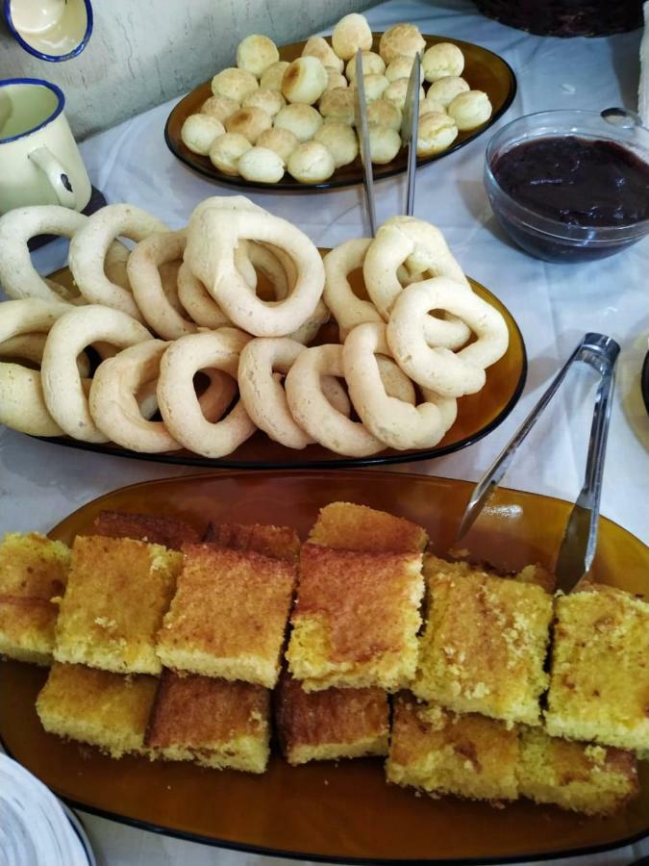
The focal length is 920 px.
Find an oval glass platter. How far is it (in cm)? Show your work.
Location: (322, 457)
Edge pixels: (49, 438), (522, 388)
Size in the image = sqrt((522 - 49)^2 + (438 - 388)^2) = 476 px
Actual size: about 29.5 cm
Distance from the camera = focal length * actual size / size in the image = 920 * 29.5 / 476 = 57.0 cm
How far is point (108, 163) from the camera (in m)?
0.820
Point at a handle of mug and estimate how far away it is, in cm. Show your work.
Location: (55, 176)
Edge pixels: (37, 147), (75, 208)
Size in the image = sqrt((75 - 37)^2 + (208 - 147)^2) = 72 px
Actual size: about 5.1 cm
Distance from the camera = focal length * actual size / size in the image = 920 * 5.1 / 72 = 65.2 cm
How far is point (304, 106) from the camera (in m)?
0.762
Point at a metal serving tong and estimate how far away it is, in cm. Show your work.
Location: (594, 465)
Edge pixels: (558, 588), (594, 334)
Size in the image = sqrt((594 - 558)^2 + (588 - 334)^2) = 257 px
Actual size: about 14.6 cm
Distance from the camera = focal length * actual size / size in the image = 920 * 14.6 / 257 = 52.3 cm
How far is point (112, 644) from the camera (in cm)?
47.9
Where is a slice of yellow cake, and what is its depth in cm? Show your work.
Location: (484, 643)
Edge pixels: (457, 564), (509, 722)
Size in the image = sqrt((509 - 457)^2 + (722 - 564)^2) = 166 px
Actual size: about 8.5 cm
Distance from the camera = focal length * actual size / size in the image = 920 * 8.5 / 166 = 47.1 cm
